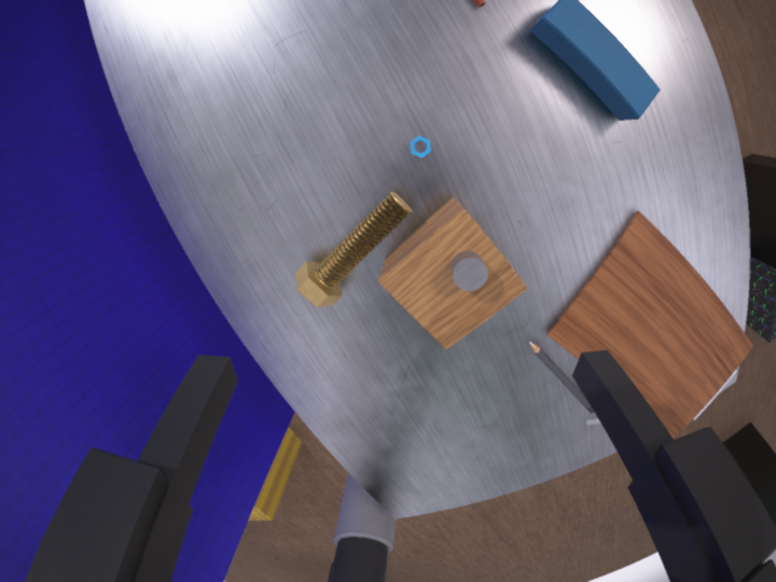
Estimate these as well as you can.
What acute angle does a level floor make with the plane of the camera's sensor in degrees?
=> 24
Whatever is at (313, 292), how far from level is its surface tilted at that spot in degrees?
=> 0
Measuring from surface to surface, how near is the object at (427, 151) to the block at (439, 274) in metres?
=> 0.03
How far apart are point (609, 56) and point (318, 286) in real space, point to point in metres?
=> 0.25
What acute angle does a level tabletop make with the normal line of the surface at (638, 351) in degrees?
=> 76
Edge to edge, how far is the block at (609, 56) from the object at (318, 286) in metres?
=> 0.15
